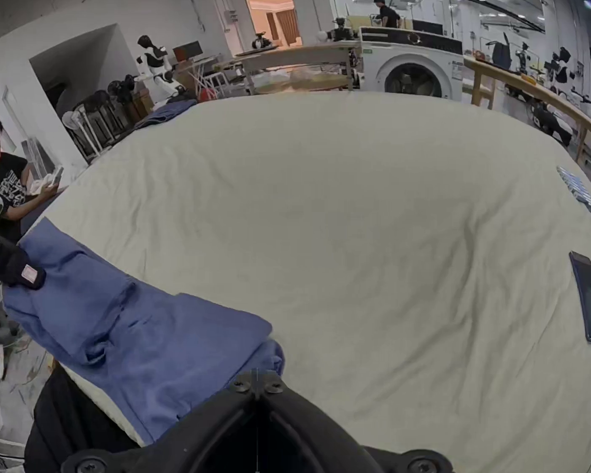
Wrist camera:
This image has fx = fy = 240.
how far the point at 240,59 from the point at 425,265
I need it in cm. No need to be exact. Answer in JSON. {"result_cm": 168}
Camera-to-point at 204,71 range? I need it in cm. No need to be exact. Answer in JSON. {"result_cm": 391}
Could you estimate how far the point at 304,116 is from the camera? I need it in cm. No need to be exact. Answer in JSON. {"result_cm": 67}
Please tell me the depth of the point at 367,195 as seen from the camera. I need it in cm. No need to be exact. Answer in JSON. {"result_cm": 38}
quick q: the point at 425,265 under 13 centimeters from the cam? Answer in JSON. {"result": false}
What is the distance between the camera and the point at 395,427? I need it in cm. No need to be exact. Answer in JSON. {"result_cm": 17}
